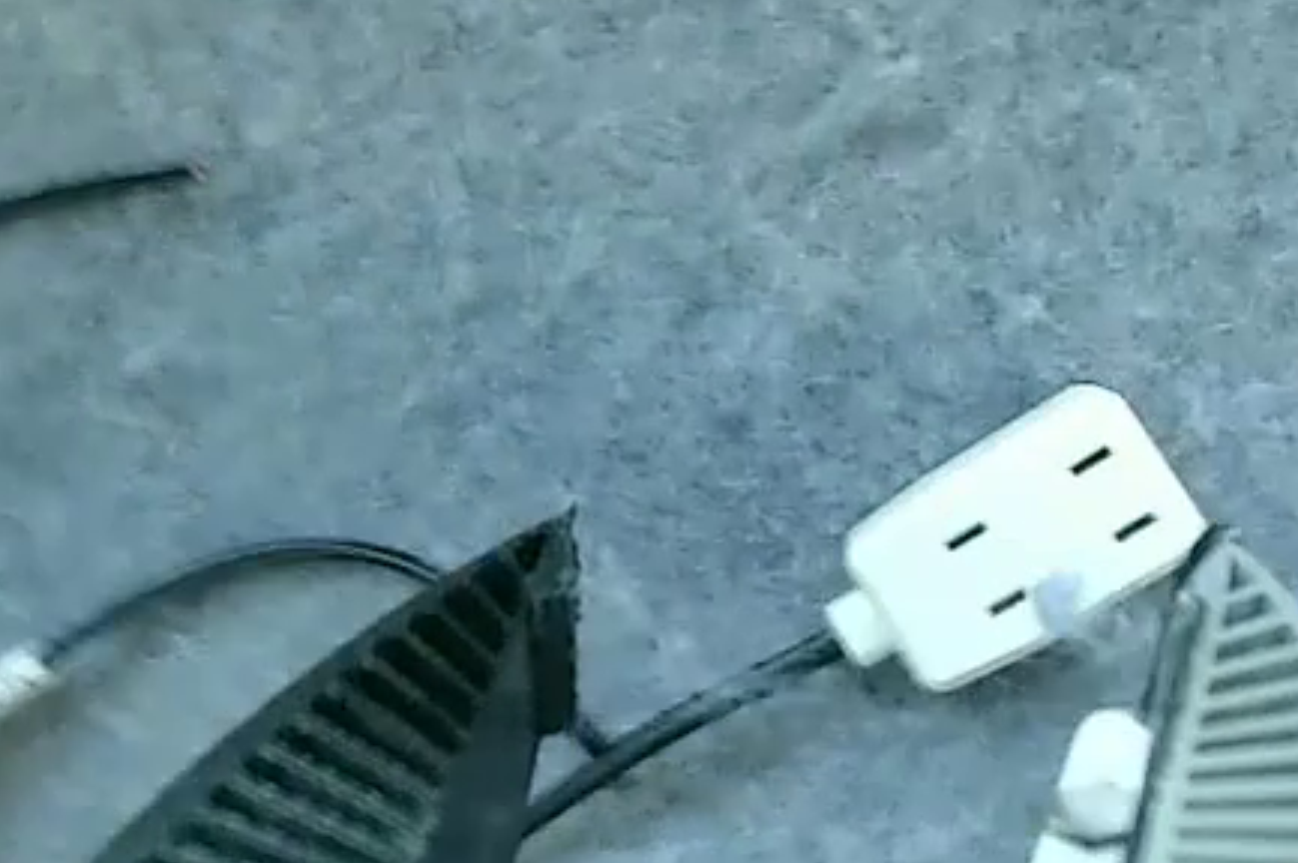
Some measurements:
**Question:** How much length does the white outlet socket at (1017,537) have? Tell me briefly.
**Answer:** The longest side of the white outlet socket at (1017,537) is approximately 0.061 m.

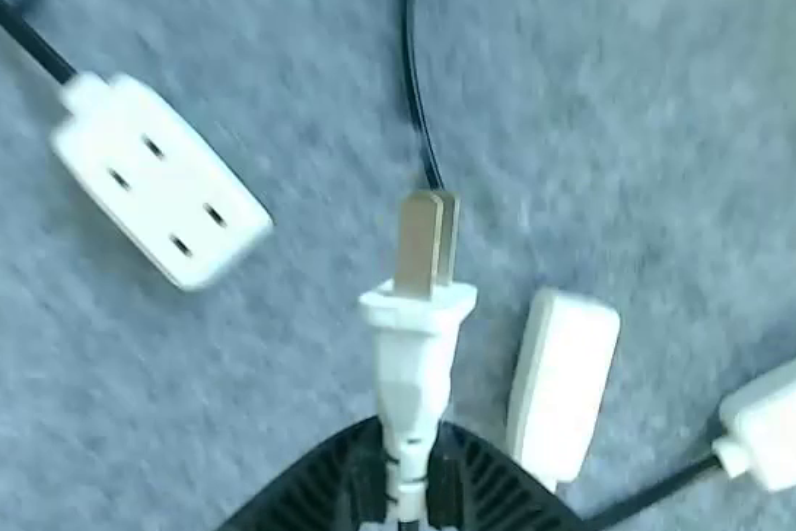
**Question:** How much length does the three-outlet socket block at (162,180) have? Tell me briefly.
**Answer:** The longest side of the three-outlet socket block at (162,180) is approximately 0.061 m.

